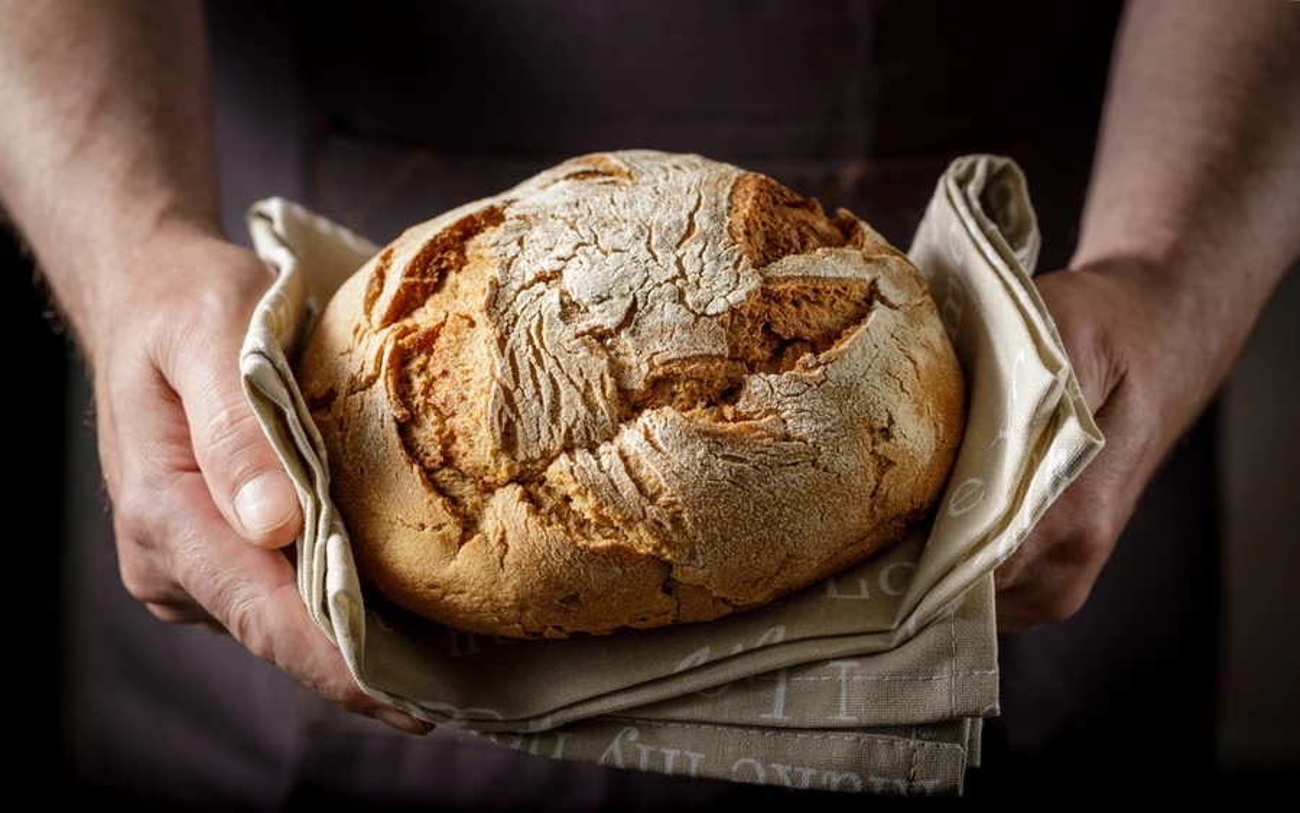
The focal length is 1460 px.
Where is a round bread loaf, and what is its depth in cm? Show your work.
Pixel: (629, 400)
Edges: (322, 435), (952, 366)
Span in pixels = sqrt((952 - 322)^2 + (435 - 366)^2) = 634 px
Physical span ≈ 20.4 cm
Distance from the camera = focal length * physical span / span in pixels = 1460 * 20.4 / 634 = 47.0 cm
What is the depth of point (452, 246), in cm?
50.0
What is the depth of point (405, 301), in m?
0.491
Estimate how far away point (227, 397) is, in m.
0.491
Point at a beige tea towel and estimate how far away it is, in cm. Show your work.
Pixel: (767, 664)
Edges: (305, 595), (1097, 451)
Span in pixels = sqrt((1097 - 305)^2 + (595 - 451)^2) = 805 px
Physical span ≈ 26.3 cm
Distance from the camera = focal length * physical span / span in pixels = 1460 * 26.3 / 805 = 47.7 cm
